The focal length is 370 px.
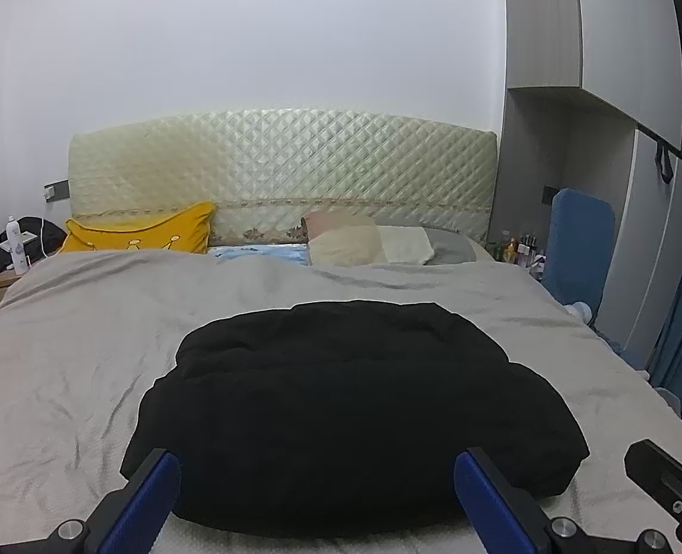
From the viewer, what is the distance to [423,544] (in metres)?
0.327

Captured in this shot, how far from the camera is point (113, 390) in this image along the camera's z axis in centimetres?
51.0

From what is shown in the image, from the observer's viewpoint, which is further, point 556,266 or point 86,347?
point 556,266

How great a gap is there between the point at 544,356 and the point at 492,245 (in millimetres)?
944

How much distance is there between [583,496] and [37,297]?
1.359 meters

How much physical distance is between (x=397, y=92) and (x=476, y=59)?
432 millimetres

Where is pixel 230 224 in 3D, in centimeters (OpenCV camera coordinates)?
(-41.8, -21.1, 135.6)

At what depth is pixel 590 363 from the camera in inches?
27.60

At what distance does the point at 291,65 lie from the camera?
1255mm

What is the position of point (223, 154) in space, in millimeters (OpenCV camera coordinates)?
(-430, -476, 1274)

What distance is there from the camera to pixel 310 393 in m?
0.358

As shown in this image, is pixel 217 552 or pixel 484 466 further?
pixel 217 552

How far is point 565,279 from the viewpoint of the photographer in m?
1.153

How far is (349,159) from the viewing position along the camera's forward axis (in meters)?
1.349

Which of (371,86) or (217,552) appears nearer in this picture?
(217,552)

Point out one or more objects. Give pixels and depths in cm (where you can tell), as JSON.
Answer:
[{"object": "wardrobe", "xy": [637, 112]}, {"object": "quilted headboard", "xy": [282, 164], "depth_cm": 132.9}, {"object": "black garment", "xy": [352, 410], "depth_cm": 35.0}, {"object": "yellow pillow", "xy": [144, 232], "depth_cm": 116.5}, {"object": "grey bedcover", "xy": [27, 397], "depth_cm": 46.0}]

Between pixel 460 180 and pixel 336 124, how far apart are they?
1.777 ft

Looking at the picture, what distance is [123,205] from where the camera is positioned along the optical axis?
1.245m
